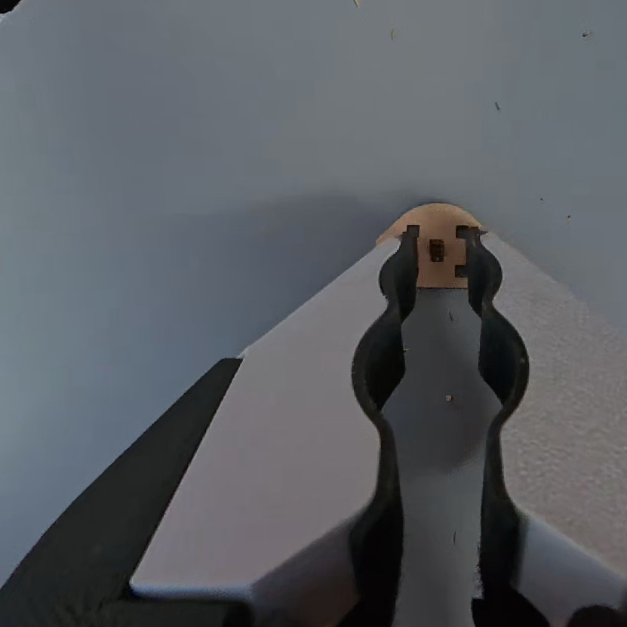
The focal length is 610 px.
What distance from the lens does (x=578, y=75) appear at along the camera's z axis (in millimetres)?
149

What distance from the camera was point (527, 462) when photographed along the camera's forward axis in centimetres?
7.4

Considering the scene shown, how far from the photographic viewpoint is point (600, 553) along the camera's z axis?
2.43 inches

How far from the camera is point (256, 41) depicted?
0.563ft

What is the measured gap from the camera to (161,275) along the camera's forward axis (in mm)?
175

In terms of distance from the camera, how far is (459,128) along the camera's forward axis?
15.6cm

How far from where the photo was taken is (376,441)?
0.267 ft
